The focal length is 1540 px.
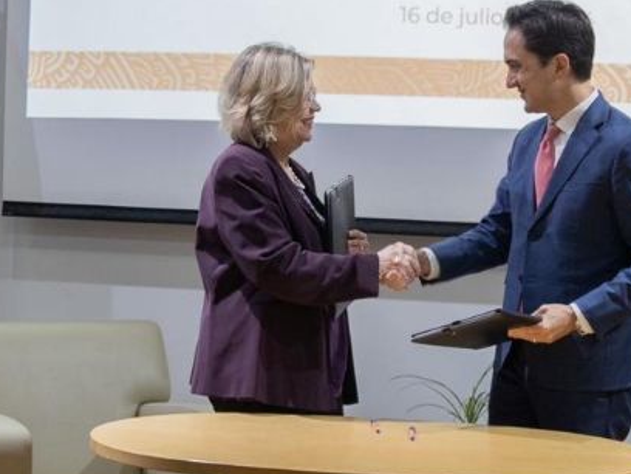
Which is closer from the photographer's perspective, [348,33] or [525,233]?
[525,233]

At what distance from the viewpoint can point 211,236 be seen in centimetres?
340

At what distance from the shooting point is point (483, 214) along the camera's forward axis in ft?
15.4

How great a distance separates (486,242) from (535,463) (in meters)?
1.16

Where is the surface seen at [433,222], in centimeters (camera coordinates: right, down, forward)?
(36, -4, 469)

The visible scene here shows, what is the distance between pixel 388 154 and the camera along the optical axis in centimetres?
476

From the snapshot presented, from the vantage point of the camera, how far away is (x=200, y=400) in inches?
189

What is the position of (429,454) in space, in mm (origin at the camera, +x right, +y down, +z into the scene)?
(207, 394, 2812)

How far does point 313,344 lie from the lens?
11.0 ft

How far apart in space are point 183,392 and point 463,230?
106 centimetres

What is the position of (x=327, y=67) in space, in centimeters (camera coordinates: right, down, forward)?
(4, -52, 475)

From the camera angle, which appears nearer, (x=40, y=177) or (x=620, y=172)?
(x=620, y=172)

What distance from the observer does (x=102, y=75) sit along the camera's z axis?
4891 millimetres

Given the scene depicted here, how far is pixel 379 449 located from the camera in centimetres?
285

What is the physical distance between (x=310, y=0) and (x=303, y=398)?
1777mm

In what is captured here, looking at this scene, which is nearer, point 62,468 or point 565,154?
point 565,154

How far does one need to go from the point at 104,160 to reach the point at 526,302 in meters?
1.89

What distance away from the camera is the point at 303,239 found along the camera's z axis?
3417 millimetres

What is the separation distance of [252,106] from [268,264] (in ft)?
1.27

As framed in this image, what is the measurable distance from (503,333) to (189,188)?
75.4 inches

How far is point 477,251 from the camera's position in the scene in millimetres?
3828
